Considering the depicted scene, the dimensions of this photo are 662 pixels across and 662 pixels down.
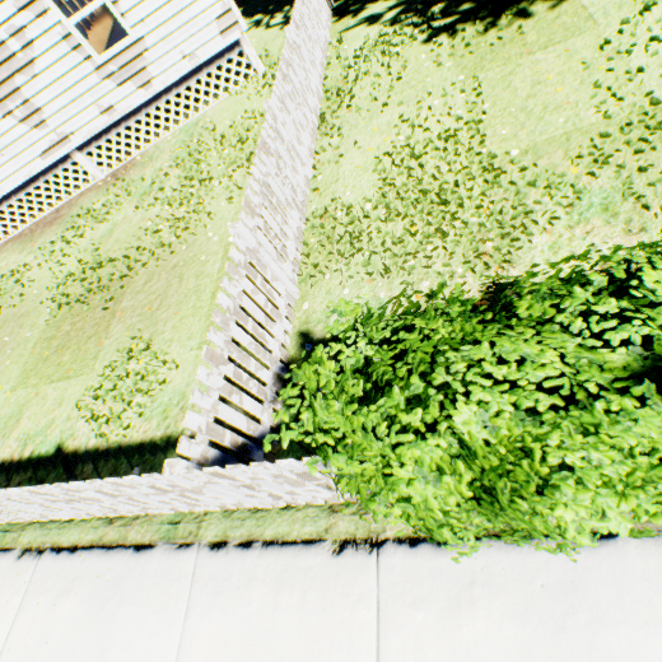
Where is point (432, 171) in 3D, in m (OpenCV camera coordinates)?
(1.39, -2.18, 5.41)

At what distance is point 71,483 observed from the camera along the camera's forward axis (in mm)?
3381

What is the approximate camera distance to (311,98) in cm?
728

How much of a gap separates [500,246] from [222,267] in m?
4.09

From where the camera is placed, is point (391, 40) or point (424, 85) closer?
point (424, 85)

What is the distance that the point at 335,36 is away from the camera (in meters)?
9.35

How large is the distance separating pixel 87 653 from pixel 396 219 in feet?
18.0

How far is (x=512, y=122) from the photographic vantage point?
5.21 metres

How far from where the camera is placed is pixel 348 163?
639 centimetres

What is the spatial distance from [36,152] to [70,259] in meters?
3.32

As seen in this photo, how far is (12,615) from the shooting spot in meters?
4.54

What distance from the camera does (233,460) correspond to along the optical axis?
3.55 m

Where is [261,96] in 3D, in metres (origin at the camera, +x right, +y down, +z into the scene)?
(-1.56, -5.38, 9.27)

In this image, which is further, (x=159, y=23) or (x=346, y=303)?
(x=159, y=23)

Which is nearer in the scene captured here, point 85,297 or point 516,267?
point 516,267

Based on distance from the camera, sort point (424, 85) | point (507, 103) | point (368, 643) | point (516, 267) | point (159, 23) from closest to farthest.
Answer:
point (368, 643) → point (516, 267) → point (507, 103) → point (424, 85) → point (159, 23)

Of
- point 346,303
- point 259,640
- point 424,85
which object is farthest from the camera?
point 424,85

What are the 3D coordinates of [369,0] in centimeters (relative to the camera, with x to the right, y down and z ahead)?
(96, -801, 962)

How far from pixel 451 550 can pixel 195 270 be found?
5.49 meters

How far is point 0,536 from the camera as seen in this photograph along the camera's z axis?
525 centimetres

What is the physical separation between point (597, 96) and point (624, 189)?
1.73 meters

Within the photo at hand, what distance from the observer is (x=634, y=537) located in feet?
7.65

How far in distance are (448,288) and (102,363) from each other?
5.29 meters
